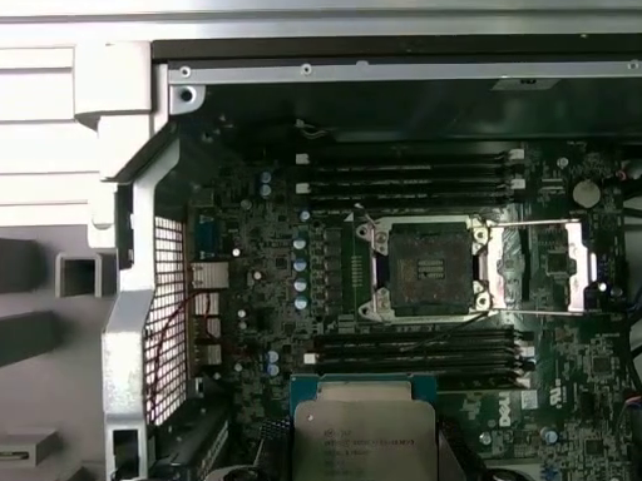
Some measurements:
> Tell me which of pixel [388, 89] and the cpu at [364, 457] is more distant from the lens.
pixel [388, 89]
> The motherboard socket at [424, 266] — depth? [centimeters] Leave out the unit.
34.8
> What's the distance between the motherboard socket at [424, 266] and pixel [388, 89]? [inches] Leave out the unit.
6.1
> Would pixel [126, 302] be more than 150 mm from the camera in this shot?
Yes
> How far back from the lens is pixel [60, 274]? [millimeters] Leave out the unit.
327
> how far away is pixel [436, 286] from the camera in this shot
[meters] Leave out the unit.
0.347
